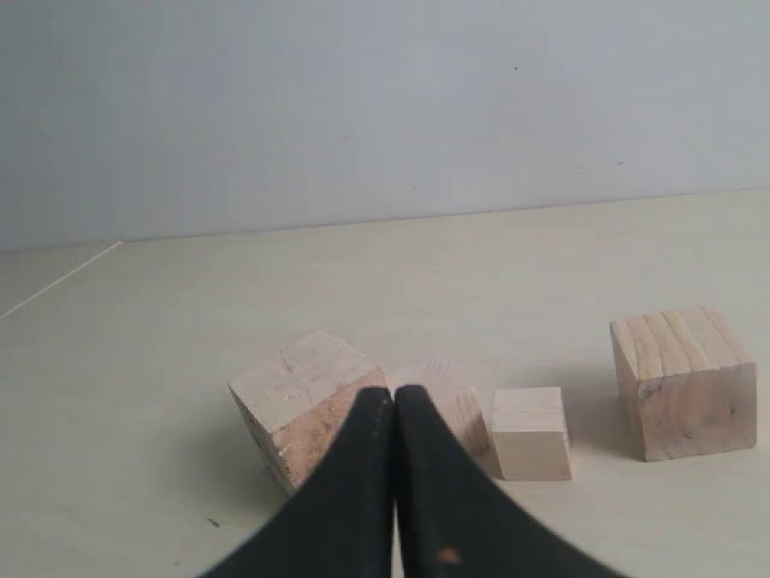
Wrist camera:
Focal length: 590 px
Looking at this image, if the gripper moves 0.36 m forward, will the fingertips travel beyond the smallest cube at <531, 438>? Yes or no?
yes
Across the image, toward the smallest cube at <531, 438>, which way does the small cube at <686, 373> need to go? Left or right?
left
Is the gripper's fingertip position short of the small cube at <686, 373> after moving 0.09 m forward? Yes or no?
yes
